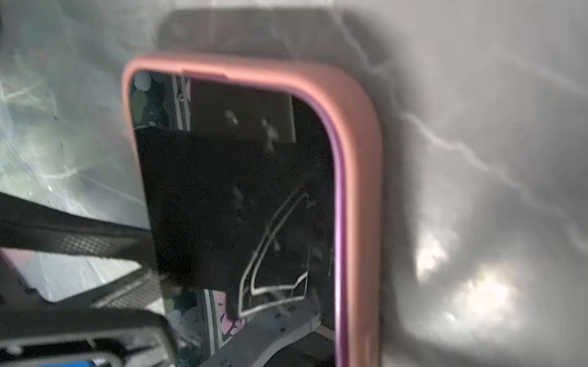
Along the viewing direction, how far away is the pink phone case at (359, 232)? Report lengths in cm. Use a full sentence.
Answer:
The pink phone case at (359, 232) sits 8cm from the camera.
What depth would a depth sensor at the camera report for the glossy black phone at (236, 180)? Report lengths in cm. Use a full sentence.
Answer:
The camera sees the glossy black phone at (236, 180) at a depth of 10cm.
distance camera the point at (169, 100)
Report lengths in cm. Use a full sentence.
Answer:
The depth of the point at (169, 100) is 10cm.
What distance separates the point at (313, 31) from the camera? Report lengths in cm. Use a full sentence.
Answer:
The point at (313, 31) sits 8cm from the camera.
Guess how far the point at (439, 278) is from the lens. Report lengths in cm. Use a full sentence.
Answer:
The distance from the camera to the point at (439, 278) comes out to 8cm.
What's the camera's distance to the point at (529, 95)? Report lengths in cm. Use a full sentence.
Answer:
The photo places the point at (529, 95) at a depth of 6cm.
distance from camera to the point at (286, 273)? Report lengths in cm. Use a full sentence.
Answer:
From the lens, the point at (286, 273) is about 9cm away.
depth of the point at (561, 332)
Report lengths in cm. Use a full sentence.
Answer:
Seen from the camera, the point at (561, 332) lies at a depth of 6cm.
